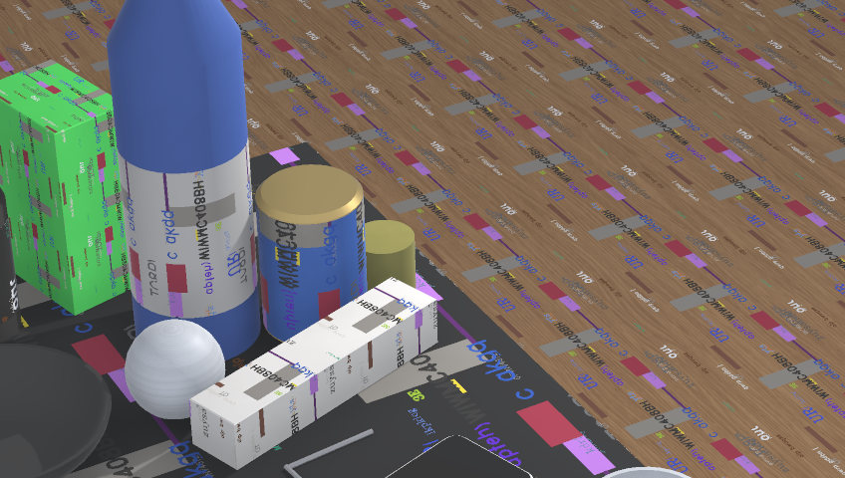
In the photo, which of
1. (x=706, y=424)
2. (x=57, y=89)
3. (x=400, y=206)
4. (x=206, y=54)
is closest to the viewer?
(x=206, y=54)

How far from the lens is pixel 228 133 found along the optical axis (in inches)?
65.07

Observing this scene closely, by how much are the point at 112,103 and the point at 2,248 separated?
125 millimetres

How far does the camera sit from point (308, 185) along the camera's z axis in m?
1.720

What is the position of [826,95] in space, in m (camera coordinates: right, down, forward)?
(0.523, -0.186, 3.253)

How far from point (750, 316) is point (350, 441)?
1.252 meters

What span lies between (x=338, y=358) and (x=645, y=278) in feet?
4.166

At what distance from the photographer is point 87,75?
131.46 inches

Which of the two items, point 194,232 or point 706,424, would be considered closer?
point 194,232

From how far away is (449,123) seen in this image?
321.1cm

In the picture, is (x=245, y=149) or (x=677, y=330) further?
(x=677, y=330)

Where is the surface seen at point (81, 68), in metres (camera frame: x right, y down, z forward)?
(-0.455, -0.228, 3.356)

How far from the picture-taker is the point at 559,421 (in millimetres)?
1671

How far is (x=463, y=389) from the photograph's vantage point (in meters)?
1.704

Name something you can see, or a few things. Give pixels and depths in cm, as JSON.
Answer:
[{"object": "can", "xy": [309, 246], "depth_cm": 169.7}]

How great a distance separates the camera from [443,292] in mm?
1804

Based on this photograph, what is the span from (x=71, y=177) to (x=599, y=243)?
131.5 centimetres

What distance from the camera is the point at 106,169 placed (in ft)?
5.748
